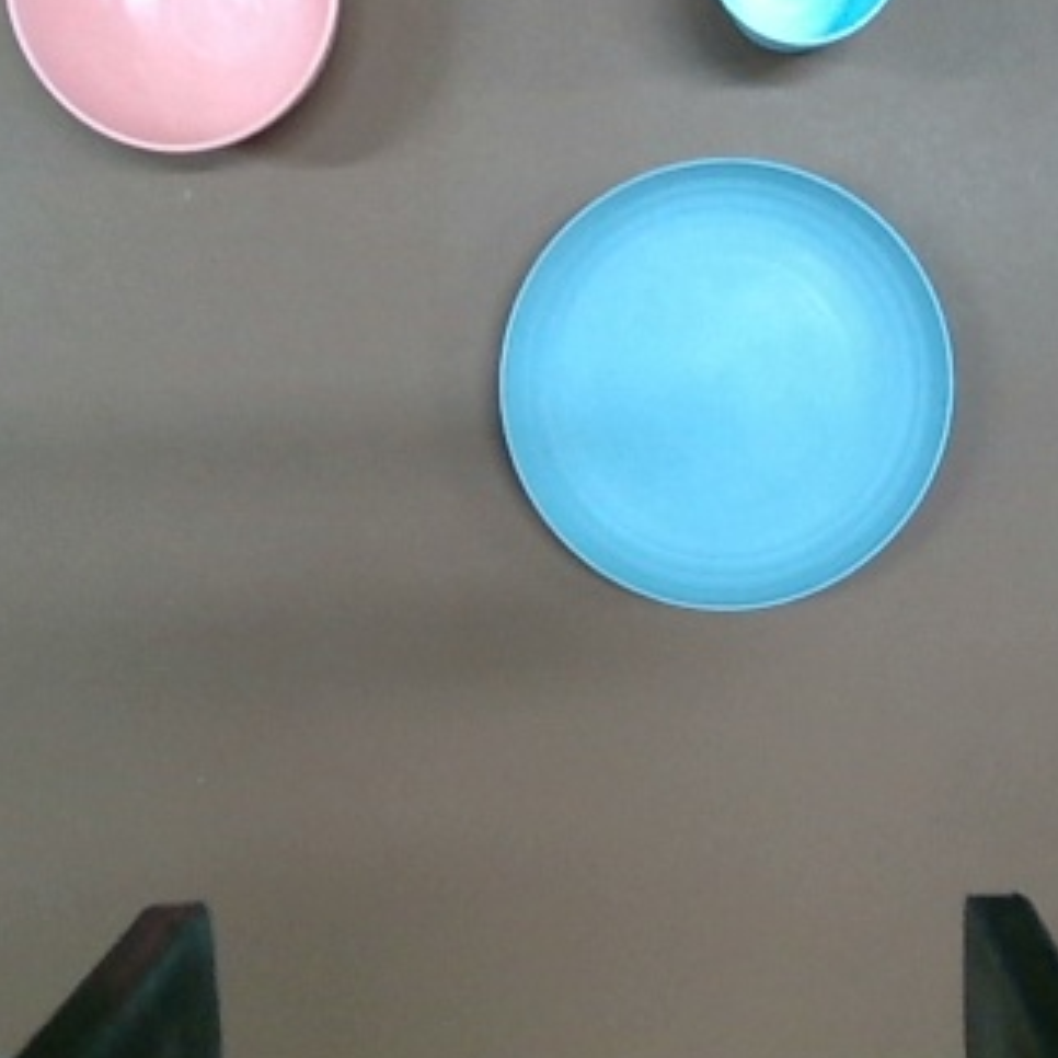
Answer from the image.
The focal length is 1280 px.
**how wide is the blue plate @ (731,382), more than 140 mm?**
Yes

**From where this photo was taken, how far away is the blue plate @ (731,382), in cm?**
58

